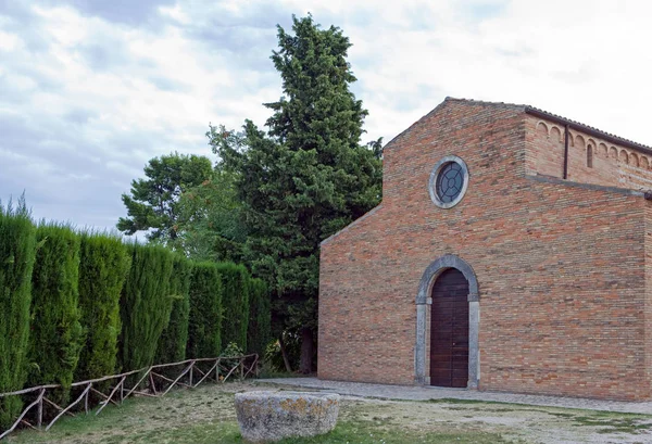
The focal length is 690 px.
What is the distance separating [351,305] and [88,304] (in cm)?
964

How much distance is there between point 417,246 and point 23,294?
1140 cm

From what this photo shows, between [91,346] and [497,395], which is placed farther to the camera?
[497,395]

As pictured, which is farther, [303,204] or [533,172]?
[303,204]

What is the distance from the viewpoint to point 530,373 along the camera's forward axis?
16234 millimetres

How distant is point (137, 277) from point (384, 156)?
28.9 feet

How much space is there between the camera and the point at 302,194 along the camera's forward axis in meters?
22.9

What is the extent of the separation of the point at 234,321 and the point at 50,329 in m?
9.63

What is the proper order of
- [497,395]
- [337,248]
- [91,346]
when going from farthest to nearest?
1. [337,248]
2. [497,395]
3. [91,346]

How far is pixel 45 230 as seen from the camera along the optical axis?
39.0 ft

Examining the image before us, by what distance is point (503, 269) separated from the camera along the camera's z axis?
17094mm

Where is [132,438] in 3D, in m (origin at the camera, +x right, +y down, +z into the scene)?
(-2.90, 3.23, 10.30)

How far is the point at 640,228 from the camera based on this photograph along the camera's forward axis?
47.8 feet

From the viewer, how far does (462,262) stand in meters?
18.1

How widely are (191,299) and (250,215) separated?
5125 mm

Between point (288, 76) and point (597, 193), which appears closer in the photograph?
point (597, 193)

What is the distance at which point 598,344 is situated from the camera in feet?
49.4

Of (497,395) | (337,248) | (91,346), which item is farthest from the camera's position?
(337,248)

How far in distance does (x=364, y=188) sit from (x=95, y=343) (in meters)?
13.0

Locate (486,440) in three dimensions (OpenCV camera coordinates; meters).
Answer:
(2.17, 2.95, 9.34)

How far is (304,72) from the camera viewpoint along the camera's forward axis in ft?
80.2

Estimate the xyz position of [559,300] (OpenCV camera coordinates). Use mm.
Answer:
(5367, 1801, 15891)

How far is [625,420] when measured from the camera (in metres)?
11.3
